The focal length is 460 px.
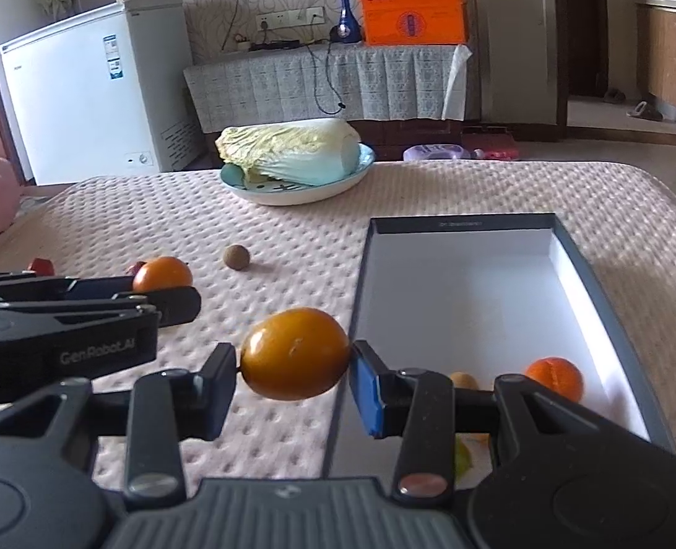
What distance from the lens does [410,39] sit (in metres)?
1.614

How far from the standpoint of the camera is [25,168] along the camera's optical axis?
206.1 cm

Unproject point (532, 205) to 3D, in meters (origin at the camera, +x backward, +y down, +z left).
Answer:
(-0.487, -0.074, -0.222)

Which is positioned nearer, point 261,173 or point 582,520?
point 582,520

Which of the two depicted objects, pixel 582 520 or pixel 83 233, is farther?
pixel 83 233

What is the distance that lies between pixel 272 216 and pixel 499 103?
1.875 meters

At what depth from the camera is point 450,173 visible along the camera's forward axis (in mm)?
579

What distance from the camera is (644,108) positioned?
7.837ft

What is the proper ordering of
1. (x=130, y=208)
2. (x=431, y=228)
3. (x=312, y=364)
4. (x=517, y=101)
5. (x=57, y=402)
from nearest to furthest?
(x=57, y=402) → (x=312, y=364) → (x=431, y=228) → (x=130, y=208) → (x=517, y=101)

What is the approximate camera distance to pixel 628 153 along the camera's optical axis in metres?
1.974

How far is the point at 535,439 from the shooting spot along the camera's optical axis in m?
0.068

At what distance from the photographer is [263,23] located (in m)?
2.026

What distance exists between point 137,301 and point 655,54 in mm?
3565

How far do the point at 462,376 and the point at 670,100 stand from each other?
3.227 metres

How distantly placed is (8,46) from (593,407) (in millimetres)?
2483

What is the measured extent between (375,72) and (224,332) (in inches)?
62.91

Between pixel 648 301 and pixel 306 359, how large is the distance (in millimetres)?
331

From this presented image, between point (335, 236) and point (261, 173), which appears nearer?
point (335, 236)

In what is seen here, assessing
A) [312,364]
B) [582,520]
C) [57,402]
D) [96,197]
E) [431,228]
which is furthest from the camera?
[96,197]

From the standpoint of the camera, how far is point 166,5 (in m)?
1.772

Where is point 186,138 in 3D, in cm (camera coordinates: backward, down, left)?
(-206.0, -65.2, 72.7)

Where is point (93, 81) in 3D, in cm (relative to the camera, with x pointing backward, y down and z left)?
(-167.0, -83.8, 105.8)

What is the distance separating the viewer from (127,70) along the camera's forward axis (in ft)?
5.340
